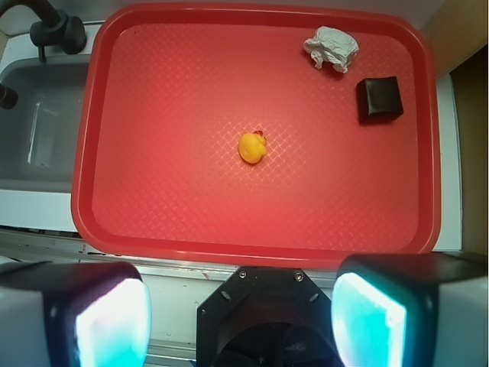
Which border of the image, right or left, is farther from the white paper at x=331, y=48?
left
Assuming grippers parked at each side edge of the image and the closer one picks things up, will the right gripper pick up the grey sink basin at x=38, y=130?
no
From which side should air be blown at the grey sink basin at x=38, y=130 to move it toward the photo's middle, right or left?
left
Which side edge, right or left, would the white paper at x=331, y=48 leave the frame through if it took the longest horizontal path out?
left
